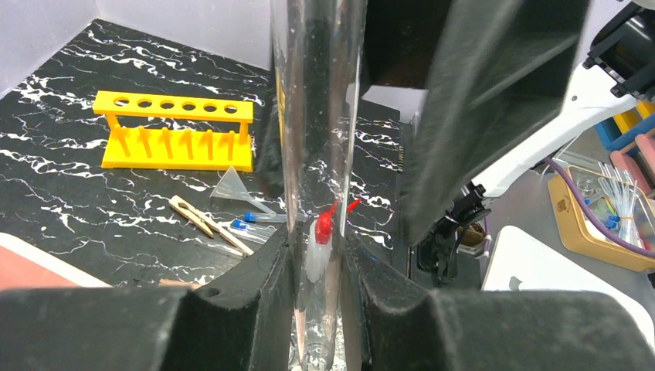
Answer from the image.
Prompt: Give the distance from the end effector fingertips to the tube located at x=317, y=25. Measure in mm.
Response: about 98 mm

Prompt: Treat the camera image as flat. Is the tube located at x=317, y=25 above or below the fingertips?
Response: above

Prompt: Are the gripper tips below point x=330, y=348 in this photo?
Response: no

